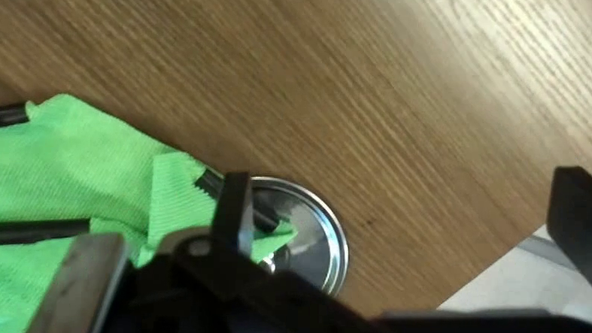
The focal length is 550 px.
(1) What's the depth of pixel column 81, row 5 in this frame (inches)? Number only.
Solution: 10.6
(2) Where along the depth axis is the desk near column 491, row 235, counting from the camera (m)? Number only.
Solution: 0.309
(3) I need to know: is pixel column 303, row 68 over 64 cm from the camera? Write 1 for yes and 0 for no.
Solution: 0
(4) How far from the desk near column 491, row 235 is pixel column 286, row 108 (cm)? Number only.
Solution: 13.6
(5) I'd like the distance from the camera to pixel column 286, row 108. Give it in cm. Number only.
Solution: 28.6
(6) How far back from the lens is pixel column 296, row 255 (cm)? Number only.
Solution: 30.7
